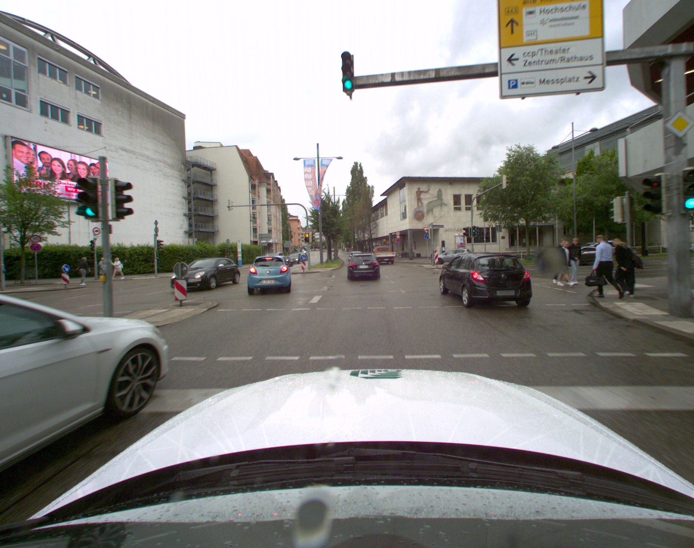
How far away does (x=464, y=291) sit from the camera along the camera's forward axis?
26.4ft

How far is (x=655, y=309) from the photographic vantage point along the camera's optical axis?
22.4ft

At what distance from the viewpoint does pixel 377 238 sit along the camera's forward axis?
64347 millimetres

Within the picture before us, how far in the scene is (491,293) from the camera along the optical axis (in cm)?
755

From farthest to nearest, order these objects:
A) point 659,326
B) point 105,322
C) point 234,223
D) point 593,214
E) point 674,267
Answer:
point 234,223, point 593,214, point 674,267, point 659,326, point 105,322

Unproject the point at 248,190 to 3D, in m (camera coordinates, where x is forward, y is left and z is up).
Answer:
(60.26, 18.35, 15.70)

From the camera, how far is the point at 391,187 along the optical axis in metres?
41.8

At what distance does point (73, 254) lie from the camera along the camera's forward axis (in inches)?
1139

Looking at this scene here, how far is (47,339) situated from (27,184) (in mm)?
30377

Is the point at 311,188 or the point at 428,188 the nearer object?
the point at 311,188

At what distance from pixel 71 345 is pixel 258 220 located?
207ft

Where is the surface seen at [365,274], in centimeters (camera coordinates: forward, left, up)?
(1583, -99, -2)

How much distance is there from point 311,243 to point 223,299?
15.0 meters

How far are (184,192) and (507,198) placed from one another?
51.9 m

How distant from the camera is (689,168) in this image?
558 centimetres

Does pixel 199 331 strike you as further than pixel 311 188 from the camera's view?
No

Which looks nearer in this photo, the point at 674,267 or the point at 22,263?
the point at 674,267

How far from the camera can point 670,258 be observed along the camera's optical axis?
20.0 ft

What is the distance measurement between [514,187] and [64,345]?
2584 centimetres

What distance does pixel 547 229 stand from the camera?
40.1 meters

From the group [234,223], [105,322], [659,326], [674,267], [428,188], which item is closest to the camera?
[105,322]

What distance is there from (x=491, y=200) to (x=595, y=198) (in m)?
8.27

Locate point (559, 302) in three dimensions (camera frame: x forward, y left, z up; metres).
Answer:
(8.48, -6.00, -0.80)
